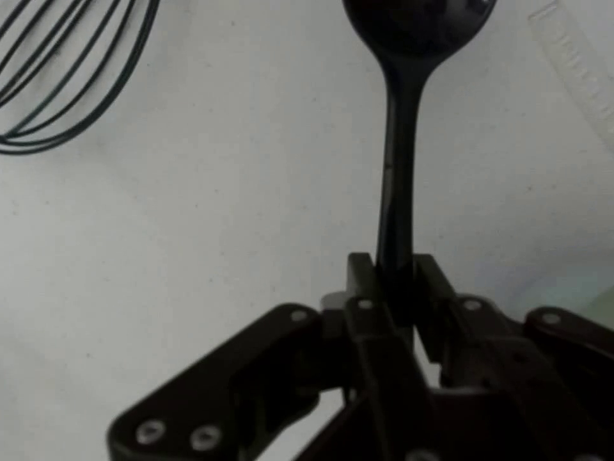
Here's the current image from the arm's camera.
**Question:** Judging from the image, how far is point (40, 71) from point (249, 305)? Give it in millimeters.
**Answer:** 134mm

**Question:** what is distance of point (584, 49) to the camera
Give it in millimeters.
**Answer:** 208mm

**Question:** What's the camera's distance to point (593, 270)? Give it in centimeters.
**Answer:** 20.1cm

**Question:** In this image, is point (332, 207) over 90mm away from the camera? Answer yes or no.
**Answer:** Yes

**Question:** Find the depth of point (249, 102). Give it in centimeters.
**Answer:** 20.4cm

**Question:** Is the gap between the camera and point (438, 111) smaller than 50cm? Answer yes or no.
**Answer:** Yes

